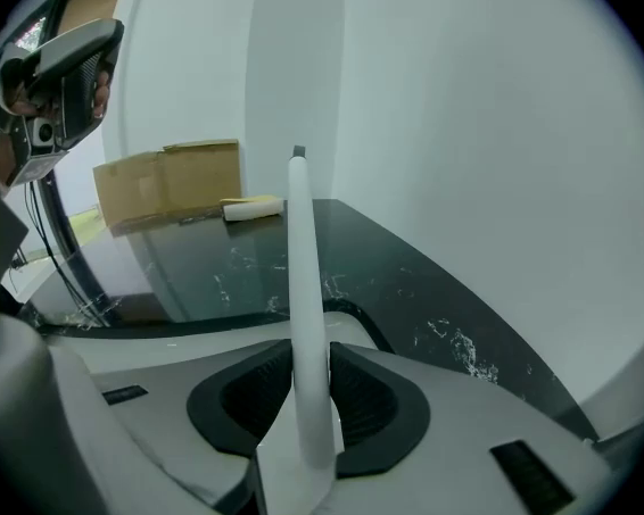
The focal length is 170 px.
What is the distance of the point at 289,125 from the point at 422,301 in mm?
445

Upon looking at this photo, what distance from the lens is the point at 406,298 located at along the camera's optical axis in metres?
0.18

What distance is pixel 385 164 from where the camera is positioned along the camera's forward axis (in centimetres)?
29.6

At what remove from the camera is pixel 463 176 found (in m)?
0.18

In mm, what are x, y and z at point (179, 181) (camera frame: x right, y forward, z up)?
(-613, 566, 328)

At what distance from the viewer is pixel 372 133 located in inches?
11.66

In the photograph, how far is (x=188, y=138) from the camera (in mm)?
564

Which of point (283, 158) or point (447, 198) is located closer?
point (447, 198)

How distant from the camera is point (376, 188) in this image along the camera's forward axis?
1.104ft

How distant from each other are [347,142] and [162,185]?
77.9 cm

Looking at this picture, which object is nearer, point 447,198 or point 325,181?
point 447,198

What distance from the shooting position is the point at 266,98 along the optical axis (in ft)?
0.97

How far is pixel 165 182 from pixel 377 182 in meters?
0.83

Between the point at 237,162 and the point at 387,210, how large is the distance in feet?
2.19

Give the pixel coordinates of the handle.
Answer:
(307, 293)

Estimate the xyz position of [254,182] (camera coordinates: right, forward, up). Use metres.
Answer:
(-0.176, 0.406, 0.196)

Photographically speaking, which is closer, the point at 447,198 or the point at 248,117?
the point at 447,198

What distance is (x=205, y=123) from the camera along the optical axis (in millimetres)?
558
